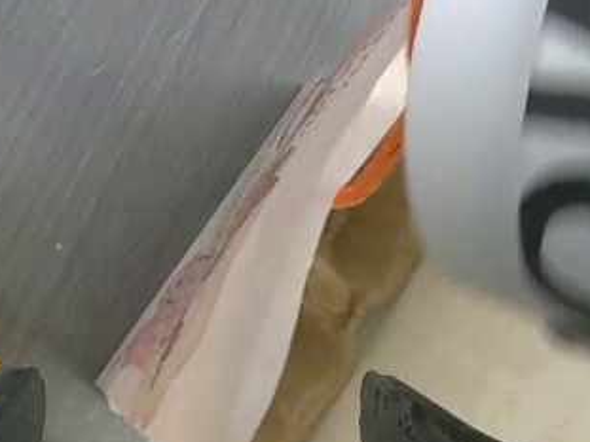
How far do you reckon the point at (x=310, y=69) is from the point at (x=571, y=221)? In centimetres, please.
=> About 37.5 centimetres.
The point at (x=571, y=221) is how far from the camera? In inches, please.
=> About 3.1 inches.
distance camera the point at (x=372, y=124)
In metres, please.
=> About 0.175 metres.
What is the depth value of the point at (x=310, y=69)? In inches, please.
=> About 17.5 inches.
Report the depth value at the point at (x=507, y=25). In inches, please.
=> About 3.2 inches.
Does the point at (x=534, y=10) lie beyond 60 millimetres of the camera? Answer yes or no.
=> Yes.
